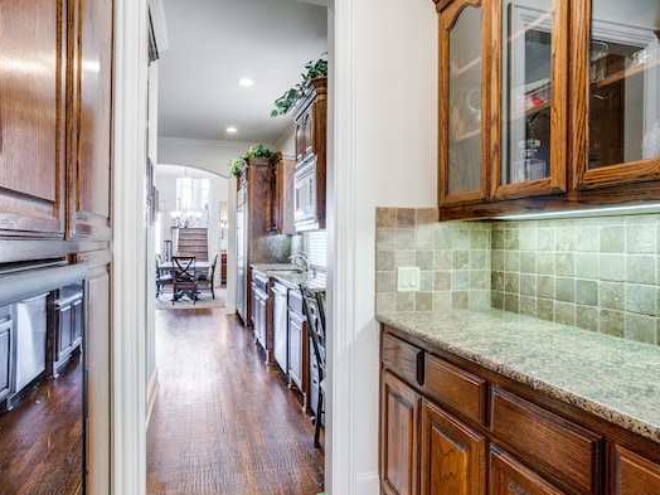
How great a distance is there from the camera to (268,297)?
439cm

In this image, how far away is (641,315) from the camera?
147 centimetres

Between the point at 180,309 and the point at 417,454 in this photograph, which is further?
the point at 180,309

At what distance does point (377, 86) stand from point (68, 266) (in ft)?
5.07

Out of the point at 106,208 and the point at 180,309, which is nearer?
the point at 106,208

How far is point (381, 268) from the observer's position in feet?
6.57

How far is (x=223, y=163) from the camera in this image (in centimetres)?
736

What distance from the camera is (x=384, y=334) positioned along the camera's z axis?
1974mm

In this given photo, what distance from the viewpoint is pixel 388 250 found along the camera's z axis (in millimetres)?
2011

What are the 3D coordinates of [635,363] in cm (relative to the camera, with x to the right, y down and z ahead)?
(84, 32, 122)

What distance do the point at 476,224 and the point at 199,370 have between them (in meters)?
3.10

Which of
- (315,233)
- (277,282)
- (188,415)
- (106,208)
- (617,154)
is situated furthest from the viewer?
(315,233)

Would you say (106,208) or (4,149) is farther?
(106,208)

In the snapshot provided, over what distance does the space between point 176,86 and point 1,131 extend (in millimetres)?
4436

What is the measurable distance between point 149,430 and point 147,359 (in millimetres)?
502

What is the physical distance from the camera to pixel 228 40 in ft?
11.9

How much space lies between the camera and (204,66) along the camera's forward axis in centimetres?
413

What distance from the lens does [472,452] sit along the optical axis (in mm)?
1332

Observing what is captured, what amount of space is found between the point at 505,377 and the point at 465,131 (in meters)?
1.11

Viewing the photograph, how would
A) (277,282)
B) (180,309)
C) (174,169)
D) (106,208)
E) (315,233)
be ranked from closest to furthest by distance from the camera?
(106,208) < (277,282) < (315,233) < (180,309) < (174,169)

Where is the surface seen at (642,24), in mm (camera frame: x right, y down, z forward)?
(838, -598, 1195)

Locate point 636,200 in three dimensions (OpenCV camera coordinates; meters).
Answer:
(0.80, -0.12, 1.17)

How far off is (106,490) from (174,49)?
347 cm
